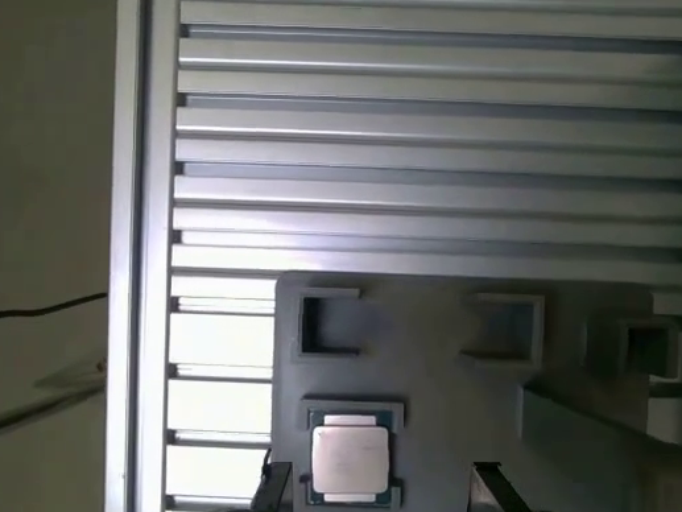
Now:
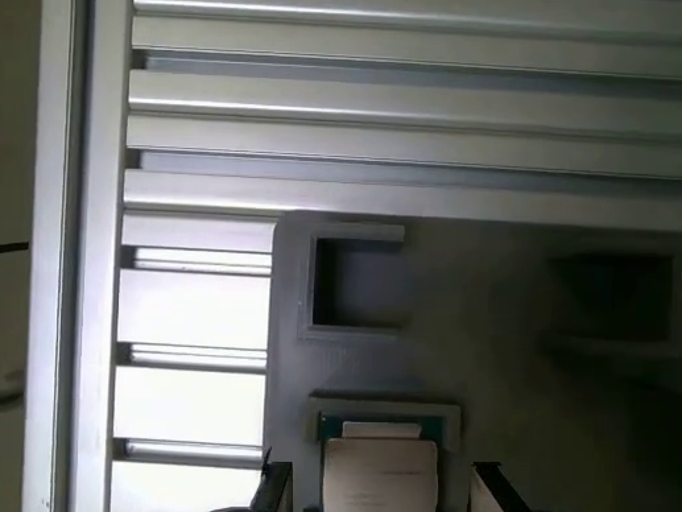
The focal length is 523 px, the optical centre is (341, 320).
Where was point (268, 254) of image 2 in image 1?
[272, 300]
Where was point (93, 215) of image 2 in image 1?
[150, 276]
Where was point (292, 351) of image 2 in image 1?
[289, 370]
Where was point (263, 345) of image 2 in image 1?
[270, 363]
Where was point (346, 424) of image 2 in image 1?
[327, 416]
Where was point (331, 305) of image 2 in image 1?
[314, 338]
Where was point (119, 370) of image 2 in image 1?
[170, 382]
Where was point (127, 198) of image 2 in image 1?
[173, 264]
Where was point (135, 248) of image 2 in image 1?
[180, 298]
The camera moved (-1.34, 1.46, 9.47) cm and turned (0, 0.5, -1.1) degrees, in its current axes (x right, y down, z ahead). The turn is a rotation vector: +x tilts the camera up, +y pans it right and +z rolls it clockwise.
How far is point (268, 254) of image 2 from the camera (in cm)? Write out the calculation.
In image 1: (272, 300)
Lens distortion: small
Corrected for the turn = (272, 300) rotated by (0, -0.5, 1.1) degrees = (268, 299)
Disparity in y = 299 - 254 = 45 px
Pixels from centre = 299 - 320 = -21 px
Depth = (focal length · move down - pixels from centre · move ahead) / disparity = (523 · 1.46 - (-21) · 9.47) / 45 = (763.58 - (-198.87)) / 45 = 962.45 / 45 = 21.4 cm
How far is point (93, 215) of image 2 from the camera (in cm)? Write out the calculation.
In image 1: (150, 276)
Lens distortion: small
Corrected for the turn = (150, 276) rotated by (0, -0.5, 1.1) degrees = (146, 272)
Disparity in y = 272 - 215 = 57 px
Pixels from centre = 272 - 320 = -48 px
Depth = (focal length · move down - pixels from centre · move ahead) / disparity = (523 · 1.46 - (-48) · 9.47) / 57 = (763.58 - (-454.56)) / 57 = 1218.14 / 57 = 21.4 cm
